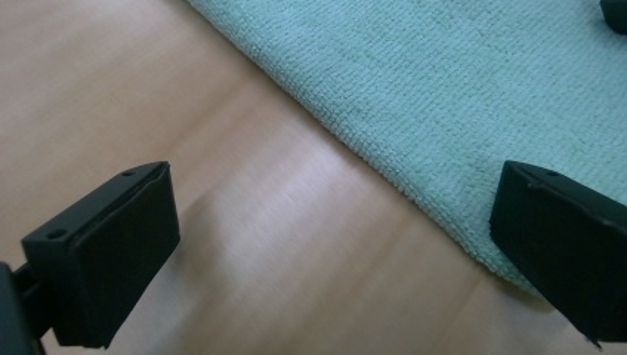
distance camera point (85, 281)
Depth: 5.5 cm.
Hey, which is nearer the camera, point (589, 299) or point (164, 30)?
It's point (589, 299).
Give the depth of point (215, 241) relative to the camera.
The camera is 9.9 cm from point (215, 241).
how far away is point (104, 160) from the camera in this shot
Close to 11.0 cm.
